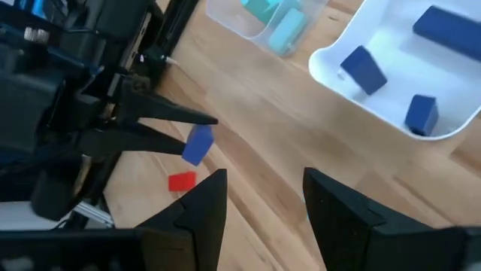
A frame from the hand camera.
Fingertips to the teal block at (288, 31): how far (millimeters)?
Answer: 291mm
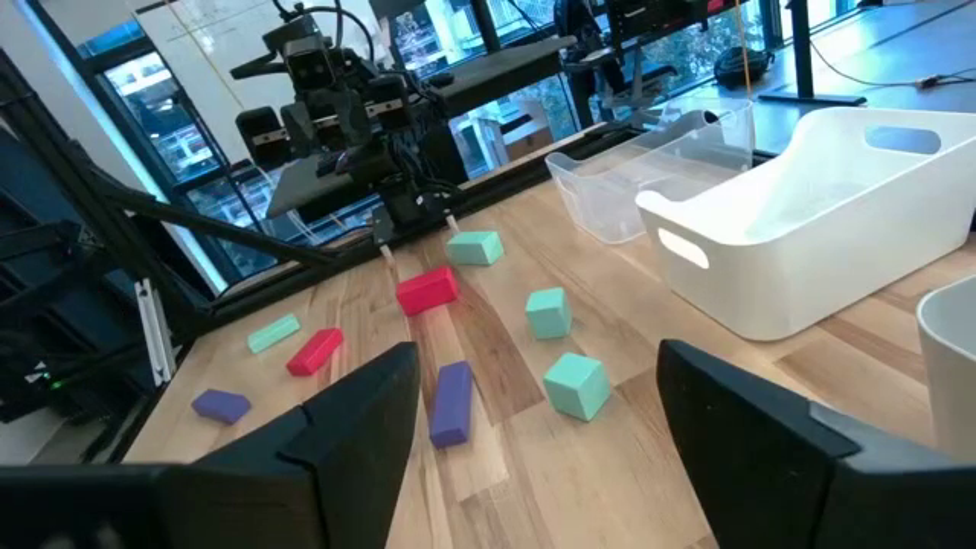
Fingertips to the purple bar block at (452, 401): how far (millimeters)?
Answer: 273mm
